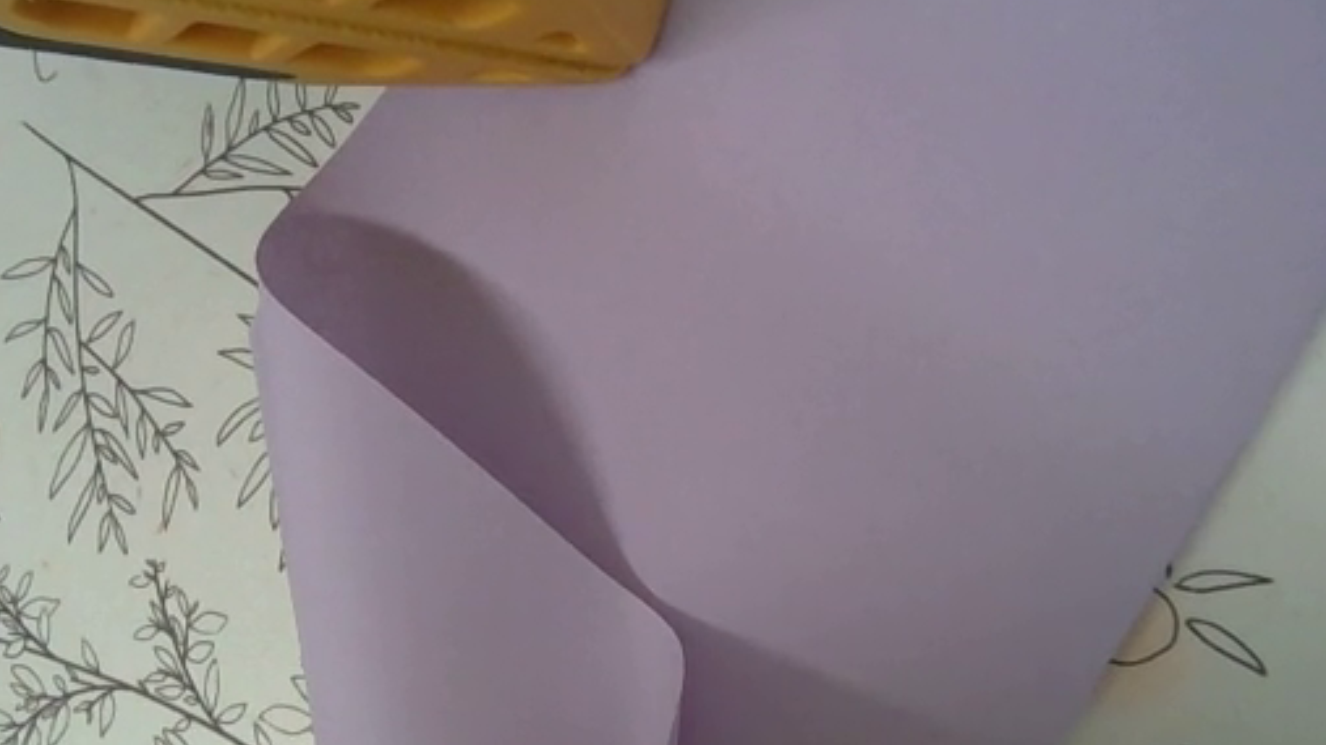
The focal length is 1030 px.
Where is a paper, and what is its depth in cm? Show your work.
Location: (833, 351)
Endpoints: (268, 416), (1285, 367)
Apparent span = √((1285 − 268)² + (416 − 367)²) = 1018 px
True span ≈ 10.4 cm
Distance from the camera = focal length × true span / apparent span = 1030 × 10.4 / 1018 = 10.5 cm
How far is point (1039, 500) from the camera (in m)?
0.09
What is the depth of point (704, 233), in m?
0.10
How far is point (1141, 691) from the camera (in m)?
0.09
